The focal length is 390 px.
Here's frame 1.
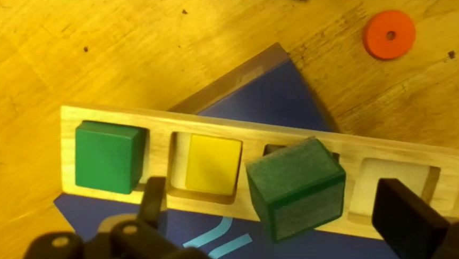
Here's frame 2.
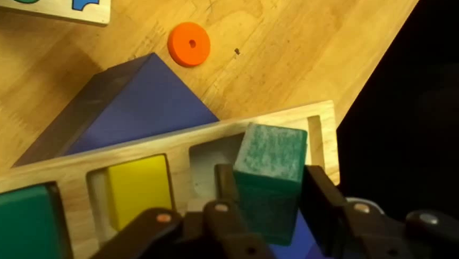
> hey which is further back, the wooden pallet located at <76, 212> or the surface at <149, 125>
the surface at <149, 125>
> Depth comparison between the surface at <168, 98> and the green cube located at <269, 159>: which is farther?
the surface at <168, 98>
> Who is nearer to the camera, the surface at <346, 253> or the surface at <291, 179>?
the surface at <346, 253>
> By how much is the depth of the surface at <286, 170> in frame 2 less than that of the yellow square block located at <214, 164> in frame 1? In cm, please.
6.1 cm
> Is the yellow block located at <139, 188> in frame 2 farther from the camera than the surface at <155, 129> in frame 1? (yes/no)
no
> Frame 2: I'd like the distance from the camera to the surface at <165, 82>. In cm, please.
about 19.4 cm
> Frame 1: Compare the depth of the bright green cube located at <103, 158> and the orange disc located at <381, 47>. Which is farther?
the orange disc
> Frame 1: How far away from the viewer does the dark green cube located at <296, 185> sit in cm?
about 18.1 cm
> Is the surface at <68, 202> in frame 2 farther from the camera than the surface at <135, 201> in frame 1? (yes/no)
no
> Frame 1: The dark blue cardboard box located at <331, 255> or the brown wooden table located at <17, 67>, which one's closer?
the dark blue cardboard box
